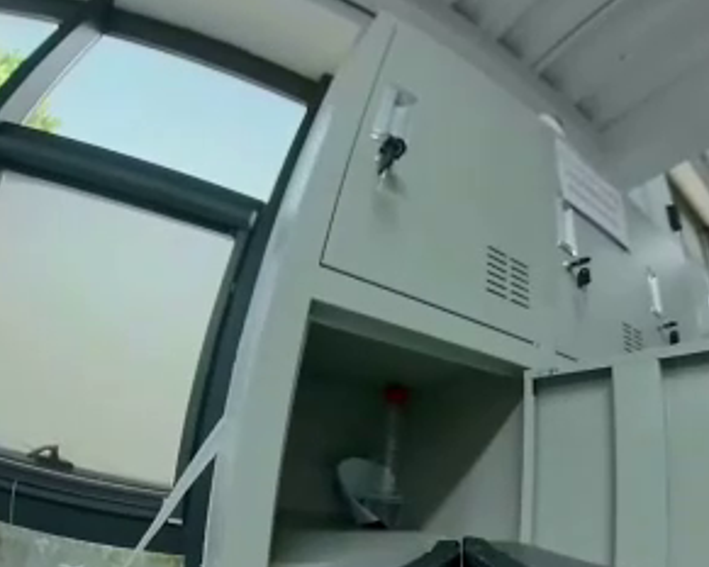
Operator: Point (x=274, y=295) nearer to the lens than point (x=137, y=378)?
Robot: yes
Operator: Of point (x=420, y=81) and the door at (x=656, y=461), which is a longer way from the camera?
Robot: point (x=420, y=81)
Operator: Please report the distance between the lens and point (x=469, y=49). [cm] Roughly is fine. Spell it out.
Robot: one hundred twenty-eight centimetres
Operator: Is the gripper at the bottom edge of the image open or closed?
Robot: The gripper appears to be closed.
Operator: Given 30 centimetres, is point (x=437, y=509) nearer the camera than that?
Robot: no
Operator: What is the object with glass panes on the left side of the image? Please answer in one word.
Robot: Window
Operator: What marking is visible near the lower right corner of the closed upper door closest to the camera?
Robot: Two columns of ventilation slots
